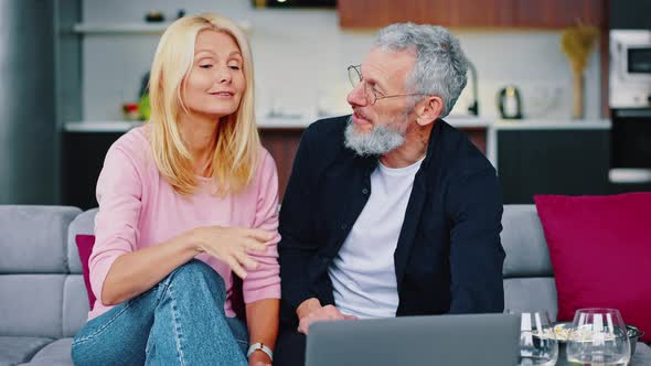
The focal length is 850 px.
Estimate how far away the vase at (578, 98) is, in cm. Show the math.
Edges: (578, 71), (578, 119)
Actual size: about 33.5 cm
Apparent size = 119 - 71 = 48 px
Depth = focal length * actual size / apparent size = 850 * 33.5 / 48 = 593.2 cm
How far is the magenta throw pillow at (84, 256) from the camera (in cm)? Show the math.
Edges: (88, 234), (90, 310)
Actual size: about 21.7 cm
Apparent size = sqrt((90 - 88)^2 + (310 - 234)^2) = 76 px
Depth = focal length * actual size / apparent size = 850 * 21.7 / 76 = 242.7 cm
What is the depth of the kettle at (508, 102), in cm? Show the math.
Edges: (509, 85), (509, 119)
Actual size: about 23.1 cm
Apparent size = 119 - 85 = 34 px
Depth = focal length * actual size / apparent size = 850 * 23.1 / 34 = 577.5 cm
